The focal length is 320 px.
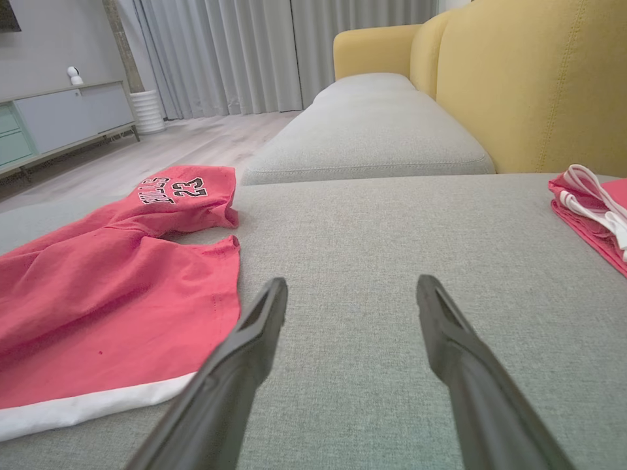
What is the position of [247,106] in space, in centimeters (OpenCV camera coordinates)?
(-76.6, -149.7, 398.4)

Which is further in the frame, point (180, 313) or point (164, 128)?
point (164, 128)

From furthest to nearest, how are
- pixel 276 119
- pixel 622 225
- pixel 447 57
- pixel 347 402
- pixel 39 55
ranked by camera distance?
pixel 276 119 > pixel 39 55 > pixel 447 57 > pixel 622 225 > pixel 347 402

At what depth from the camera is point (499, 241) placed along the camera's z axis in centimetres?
27.1

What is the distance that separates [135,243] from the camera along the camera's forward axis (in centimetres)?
29.4

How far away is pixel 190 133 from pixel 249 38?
1.30 meters

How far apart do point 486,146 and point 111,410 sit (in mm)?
835

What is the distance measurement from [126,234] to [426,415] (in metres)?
0.28

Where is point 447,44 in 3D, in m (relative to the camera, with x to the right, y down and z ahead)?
(0.534, -0.762, 1.278)

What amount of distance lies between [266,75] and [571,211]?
3.99 meters

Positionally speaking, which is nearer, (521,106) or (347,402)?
(347,402)

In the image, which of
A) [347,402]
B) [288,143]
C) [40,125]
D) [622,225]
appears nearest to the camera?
[347,402]

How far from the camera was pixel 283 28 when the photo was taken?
353.5 cm

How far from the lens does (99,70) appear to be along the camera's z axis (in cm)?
318.0

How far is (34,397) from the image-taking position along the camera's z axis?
7.93 inches

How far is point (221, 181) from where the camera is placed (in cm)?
35.7

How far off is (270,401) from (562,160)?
24.64 inches

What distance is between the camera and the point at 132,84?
3.43 m

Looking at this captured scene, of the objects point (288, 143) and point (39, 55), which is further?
point (39, 55)

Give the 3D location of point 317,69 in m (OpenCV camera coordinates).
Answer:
(0.054, -1.811, 3.673)

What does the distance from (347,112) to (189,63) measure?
355.0cm

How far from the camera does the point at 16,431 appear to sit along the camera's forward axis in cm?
18.8

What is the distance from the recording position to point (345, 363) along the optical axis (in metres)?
0.19
